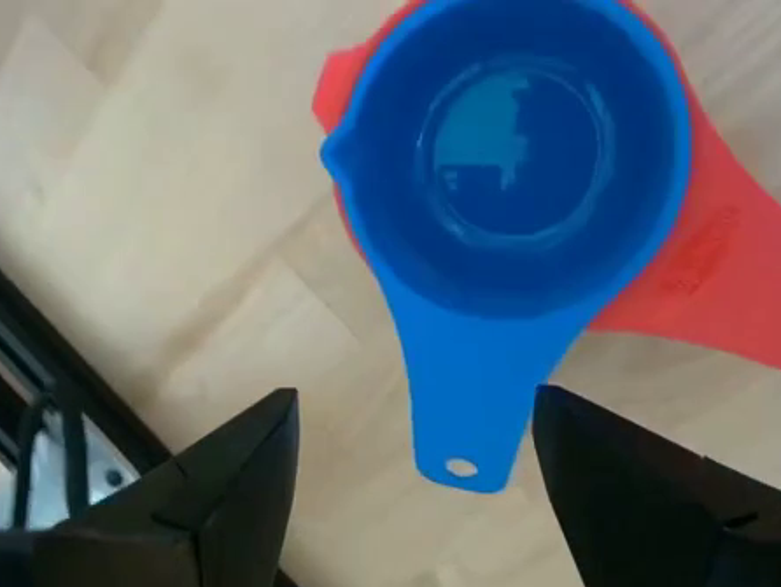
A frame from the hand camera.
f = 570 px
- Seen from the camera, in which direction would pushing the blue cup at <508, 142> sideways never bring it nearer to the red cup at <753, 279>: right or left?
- Left.
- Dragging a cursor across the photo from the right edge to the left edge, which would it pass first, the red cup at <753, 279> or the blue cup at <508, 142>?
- The red cup.
